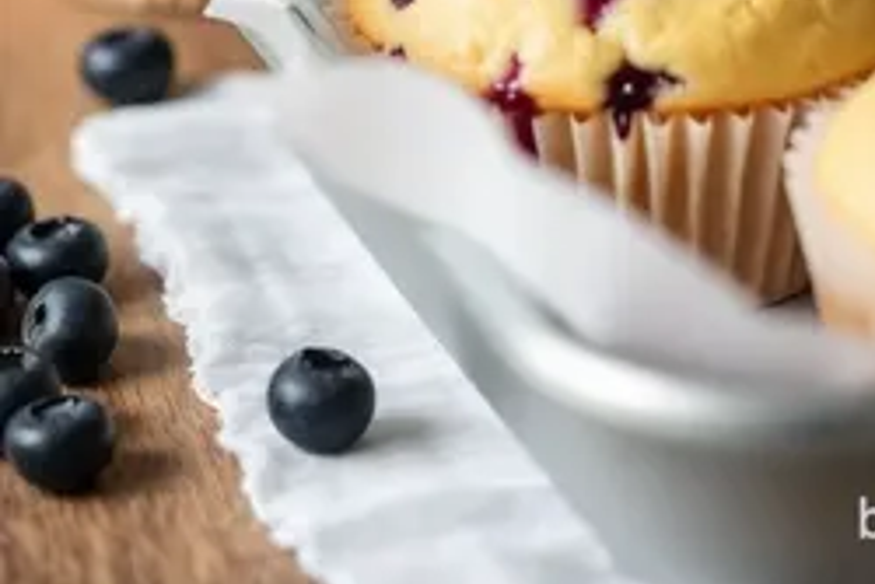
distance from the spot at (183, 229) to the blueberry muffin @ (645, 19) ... 7.2cm
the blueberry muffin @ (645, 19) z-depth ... 63.2cm
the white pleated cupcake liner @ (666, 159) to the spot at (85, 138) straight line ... 9.8cm
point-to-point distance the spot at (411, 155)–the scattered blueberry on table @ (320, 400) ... 4.3cm
